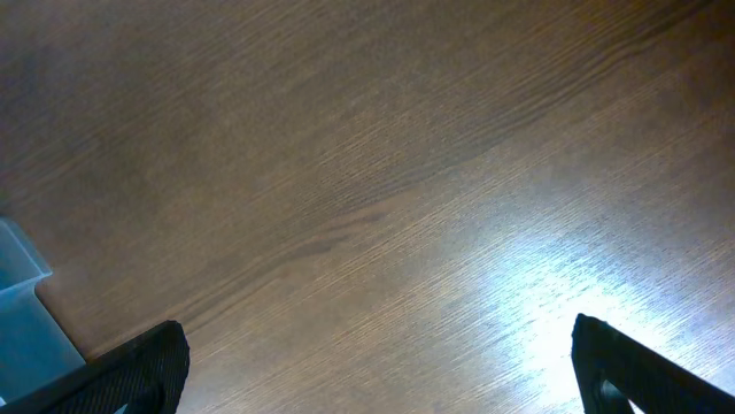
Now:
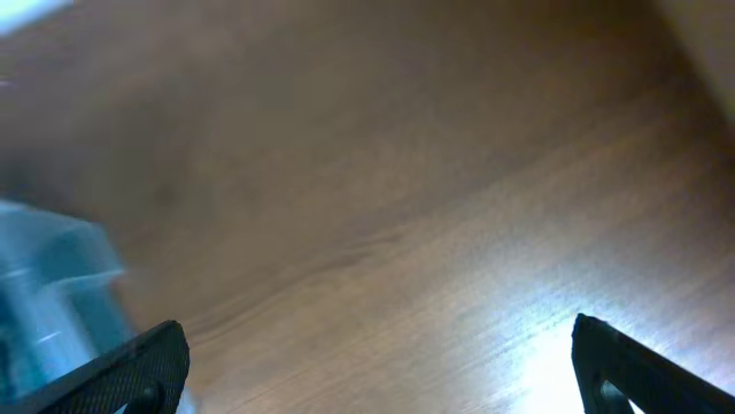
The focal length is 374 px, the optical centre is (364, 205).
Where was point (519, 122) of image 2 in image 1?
[523, 68]
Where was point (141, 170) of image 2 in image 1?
[59, 149]
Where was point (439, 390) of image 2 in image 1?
[430, 383]
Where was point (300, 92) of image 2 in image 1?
[249, 39]
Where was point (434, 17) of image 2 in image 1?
out of view
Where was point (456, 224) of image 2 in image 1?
[447, 198]
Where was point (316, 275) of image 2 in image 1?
[285, 265]
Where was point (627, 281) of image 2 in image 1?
[642, 254]
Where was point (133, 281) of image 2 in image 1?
[69, 283]
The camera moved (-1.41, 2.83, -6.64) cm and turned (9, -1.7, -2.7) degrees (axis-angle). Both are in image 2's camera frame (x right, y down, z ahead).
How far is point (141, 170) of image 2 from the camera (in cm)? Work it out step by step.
Match in image 1: (59, 149)
Lens distortion: small
Without the rotation = (59, 149) rotated by (-9, 1.7, 2.7) degrees = (82, 195)
Parallax in x = 82 - 141 = -59 px
Pixels from centre = 82 - 364 = -282 px
Depth = (focal length * move right - pixels from centre * move ahead) / parallax = (374 * (-1.41) - (-282) * (-6.64)) / (-59) = (-527.34 - 1872.48) / (-59) = -2399.82 / (-59) = 40.7 cm
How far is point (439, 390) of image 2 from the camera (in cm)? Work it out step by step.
Match in image 1: (430, 383)
Lens distortion: small
Without the rotation = (430, 383) rotated by (-9, 1.7, 2.7) degrees = (438, 467)
Parallax in y = 467 - 390 = 77 px
Pixels from centre = 467 - 205 = 262 px
Depth = (focal length * move down - pixels from centre * move ahead) / parallax = (374 * 2.83 - 262 * (-6.64)) / 77 = (1058.42 - (-1739.68)) / 77 = 2798.1 / 77 = 36.3 cm
